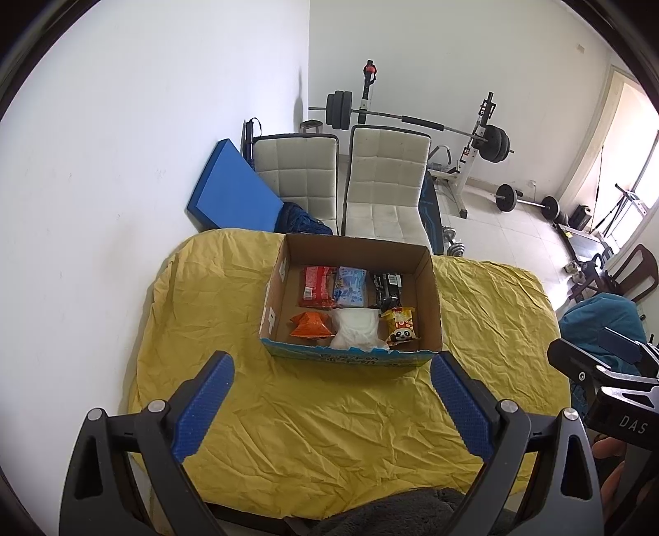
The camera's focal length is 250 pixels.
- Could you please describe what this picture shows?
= An open cardboard box holding several bagged items sits on a yellow cloth between two gripper fingers with blue pads, with chairs and weightlifting equipment in a white room behind it.
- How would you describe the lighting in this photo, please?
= Bright and fairly even.
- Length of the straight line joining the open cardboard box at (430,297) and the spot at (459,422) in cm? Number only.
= 44.7
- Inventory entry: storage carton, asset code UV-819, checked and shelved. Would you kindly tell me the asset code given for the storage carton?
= The asset code is UV-819.
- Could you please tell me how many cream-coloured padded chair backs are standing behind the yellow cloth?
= There are two cream-coloured padded chair backs.
